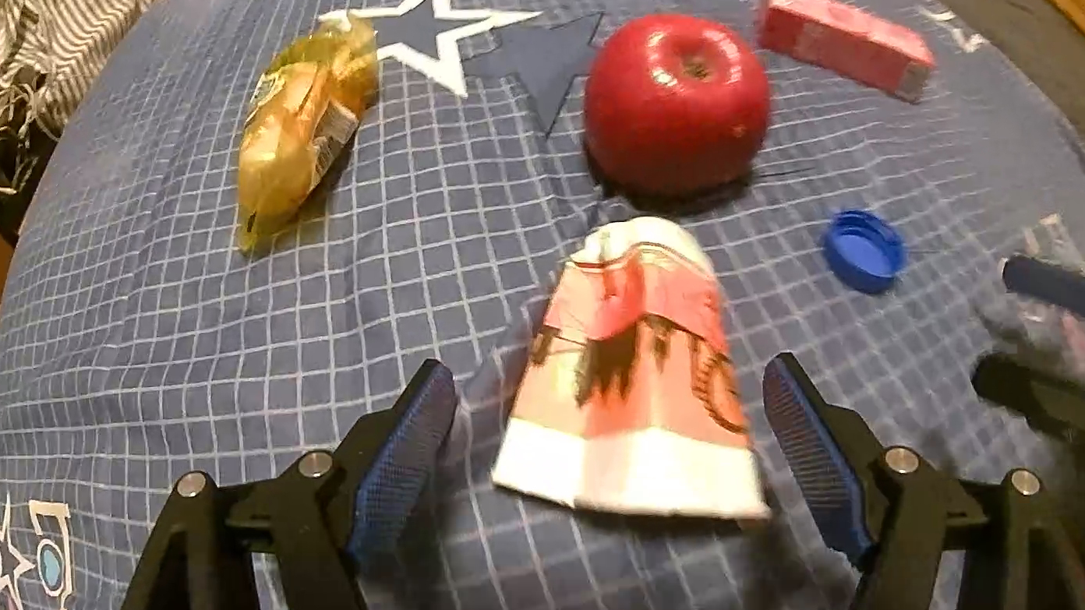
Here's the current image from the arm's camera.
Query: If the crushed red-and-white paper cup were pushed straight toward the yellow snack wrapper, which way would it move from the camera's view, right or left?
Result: Left
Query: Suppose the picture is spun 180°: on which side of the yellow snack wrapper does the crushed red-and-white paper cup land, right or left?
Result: Left
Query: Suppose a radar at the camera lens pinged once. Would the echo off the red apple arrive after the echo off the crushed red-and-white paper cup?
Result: Yes
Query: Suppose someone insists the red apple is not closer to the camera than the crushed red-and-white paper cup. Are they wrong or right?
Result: Right
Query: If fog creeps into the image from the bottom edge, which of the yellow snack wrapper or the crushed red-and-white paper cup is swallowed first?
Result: The crushed red-and-white paper cup
